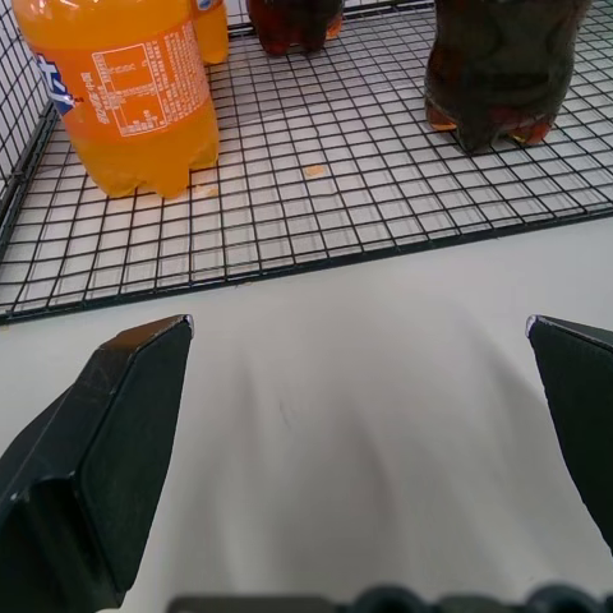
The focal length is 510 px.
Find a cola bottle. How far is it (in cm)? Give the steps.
Position in the image: (501, 63)
Opposite edges: (427, 76), (570, 76)
Apparent size = 570 - 427 = 143 px
Actual size ≈ 6.2 cm
Distance from the camera = focal length × actual size / apparent size = 510 × 6.2 / 143 = 22.1 cm
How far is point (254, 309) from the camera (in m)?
0.177
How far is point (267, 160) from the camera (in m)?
0.245
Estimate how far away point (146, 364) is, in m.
0.080
